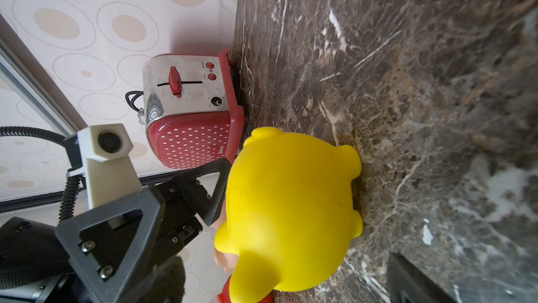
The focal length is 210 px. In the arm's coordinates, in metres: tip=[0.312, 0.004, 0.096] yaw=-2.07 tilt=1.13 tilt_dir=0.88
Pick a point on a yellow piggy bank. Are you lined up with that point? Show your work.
Yellow piggy bank: pixel (291, 225)
Going straight down, the gripper lands at: (412, 216)
Offset right in the picture ≈ -0.028 m
Offset up in the picture ≈ -0.003 m
Picture right, in the arm's axes = (cos(yaw), sin(yaw)) = (cos(-2.07), sin(-2.07)) = (-0.479, -0.878)
Picture up, in the arm's axes = (-sin(yaw), cos(yaw)) = (0.878, -0.479)
Move = offset right × picture right + offset up × picture up = -0.028 × (-0.479, -0.878) + (-0.003) × (0.878, -0.479) = (0.011, 0.026) m
Target = tip + move = (0.312, 0.004) + (0.011, 0.026) = (0.323, 0.030) m
Length of the move = √(0.011² + 0.026²) = 0.028 m
Lined up (within 0.02 m)? 0.028 ≥ 0.02, so no
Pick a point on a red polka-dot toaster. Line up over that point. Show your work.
Red polka-dot toaster: pixel (192, 113)
Going straight down, the gripper lands at: (412, 216)
Offset right in the picture ≈ -0.359 m
Offset up in the picture ≈ 0.023 m
Picture right, in the arm's axes = (cos(yaw), sin(yaw)) = (cos(-2.07), sin(-2.07)) = (-0.479, -0.878)
Picture up, in the arm's axes = (-sin(yaw), cos(yaw)) = (0.878, -0.479)
Move = offset right × picture right + offset up × picture up = -0.359 × (-0.479, -0.878) + 0.023 × (0.878, -0.479) = (0.192, 0.304) m
Target = tip + move = (0.312, 0.004) + (0.192, 0.304) = (0.504, 0.308) m
Length of the move = √(0.192² + 0.304²) = 0.360 m
Lined up before the move (within 0.02 m)? 0.360 ≥ 0.02, so no
